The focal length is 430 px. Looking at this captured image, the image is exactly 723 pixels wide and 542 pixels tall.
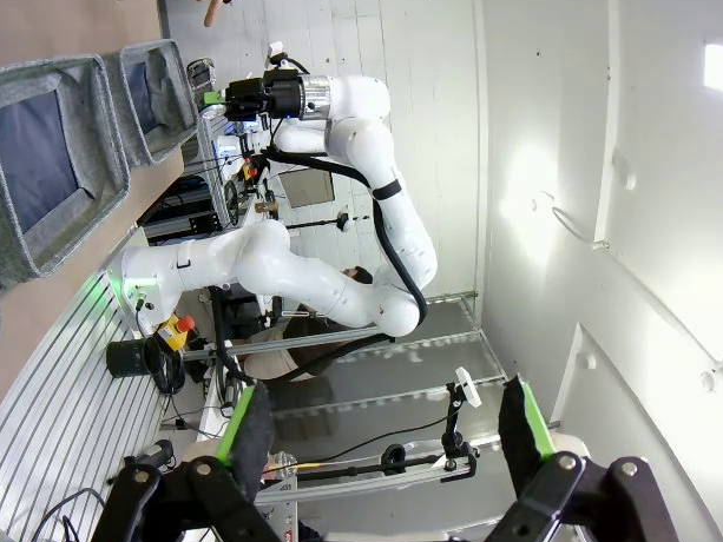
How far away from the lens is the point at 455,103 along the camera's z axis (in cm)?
379.6

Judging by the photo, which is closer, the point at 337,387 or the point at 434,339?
the point at 337,387

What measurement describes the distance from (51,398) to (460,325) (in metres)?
3.97

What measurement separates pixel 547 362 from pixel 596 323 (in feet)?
2.45

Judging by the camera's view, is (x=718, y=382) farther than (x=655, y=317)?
No

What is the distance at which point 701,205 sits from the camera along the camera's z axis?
1.43m

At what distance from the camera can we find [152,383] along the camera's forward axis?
3.239 ft

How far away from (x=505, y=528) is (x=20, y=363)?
51.3cm

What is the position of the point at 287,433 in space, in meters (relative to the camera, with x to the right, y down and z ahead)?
(-0.589, 1.281, 3.188)

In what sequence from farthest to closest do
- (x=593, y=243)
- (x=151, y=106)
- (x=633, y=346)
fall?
(x=593, y=243) > (x=633, y=346) > (x=151, y=106)

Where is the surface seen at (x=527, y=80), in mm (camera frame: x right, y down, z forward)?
(1288, -1484, 2929)

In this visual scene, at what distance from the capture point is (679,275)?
63.77 inches

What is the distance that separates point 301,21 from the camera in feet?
11.03

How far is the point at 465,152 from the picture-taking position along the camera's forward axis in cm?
399.5

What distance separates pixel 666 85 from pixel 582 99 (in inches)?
30.71

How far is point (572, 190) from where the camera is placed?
2.52 meters

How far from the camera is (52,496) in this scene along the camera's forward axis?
486mm

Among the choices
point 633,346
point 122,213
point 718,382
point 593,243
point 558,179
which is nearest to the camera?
point 122,213

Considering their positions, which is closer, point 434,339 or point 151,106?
point 151,106

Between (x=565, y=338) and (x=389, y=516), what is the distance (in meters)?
1.75

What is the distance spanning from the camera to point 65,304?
479mm

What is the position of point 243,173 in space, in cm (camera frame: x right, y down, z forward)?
(-65.1, -54.0, 226.8)

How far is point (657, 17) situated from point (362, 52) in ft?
8.73
